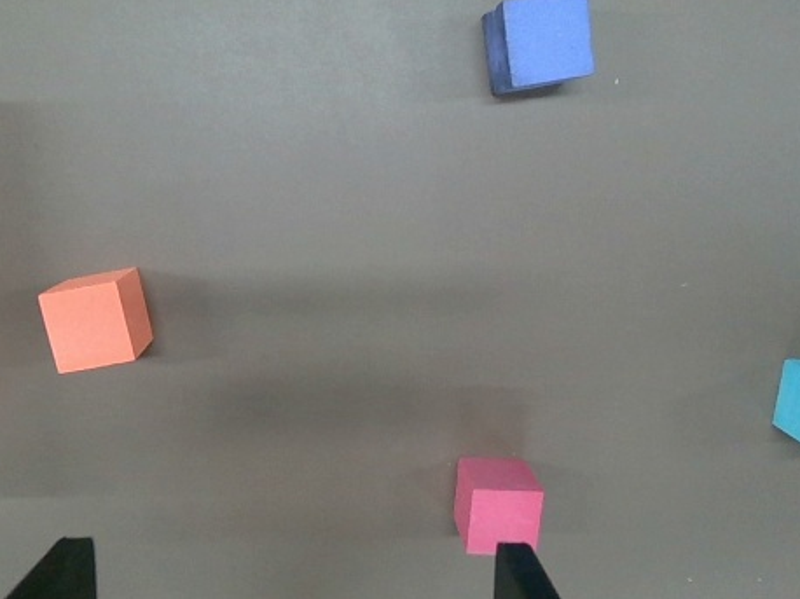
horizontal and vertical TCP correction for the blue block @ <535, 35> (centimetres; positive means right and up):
14.3, 21.8
